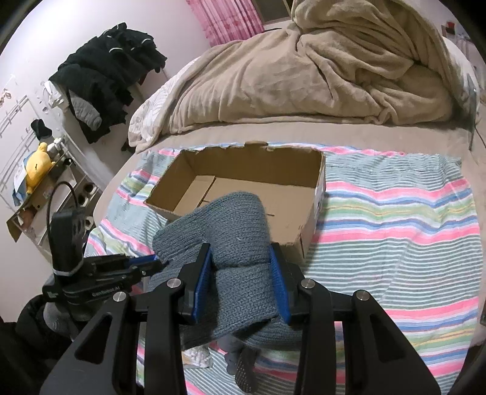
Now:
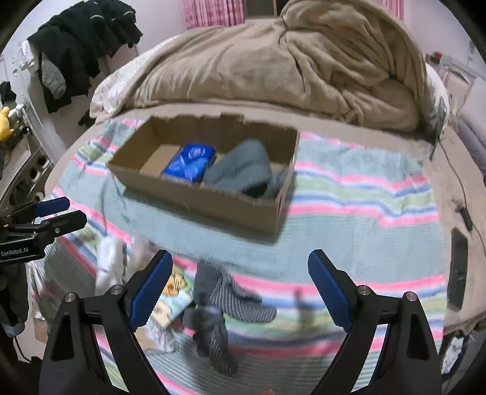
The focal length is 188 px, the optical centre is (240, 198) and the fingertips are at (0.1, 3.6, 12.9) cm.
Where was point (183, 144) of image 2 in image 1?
[216, 174]
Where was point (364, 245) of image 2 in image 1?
[396, 271]
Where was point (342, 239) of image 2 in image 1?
[372, 267]
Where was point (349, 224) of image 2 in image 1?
[381, 249]
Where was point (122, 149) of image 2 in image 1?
[158, 186]
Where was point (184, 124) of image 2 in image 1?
[213, 154]
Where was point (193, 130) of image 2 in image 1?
[223, 159]
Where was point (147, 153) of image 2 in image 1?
[184, 186]
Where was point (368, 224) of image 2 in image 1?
[402, 246]
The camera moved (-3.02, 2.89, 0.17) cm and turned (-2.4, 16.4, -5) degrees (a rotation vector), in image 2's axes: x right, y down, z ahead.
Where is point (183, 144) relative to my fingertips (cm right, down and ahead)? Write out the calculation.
In image 1: (216, 174)
Lens distortion: too large to triangulate
Estimated depth ≈ 30.6 cm
Right of the camera ≈ -10.0 cm
Down from the camera ≈ -9.5 cm
From the fingertips = (right, down, depth) - fingertips = (-10.0, -9.5, 30.6) - (0.1, 3.6, 12.9) = (-10.1, -13.1, 17.7) cm
Between the fingers? no
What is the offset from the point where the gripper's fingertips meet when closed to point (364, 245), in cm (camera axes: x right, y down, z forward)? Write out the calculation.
In image 1: (396, 271)
Lens distortion: too large to triangulate
Estimated depth ≈ 17.5 cm
Right of the camera ≈ 14.2 cm
Down from the camera ≈ 5.3 cm
From the fingertips = (right, down, depth) - fingertips = (14.2, 5.3, 17.5) - (0.1, 3.6, 12.9) = (14.1, 1.7, 4.6) cm
Between the fingers? no
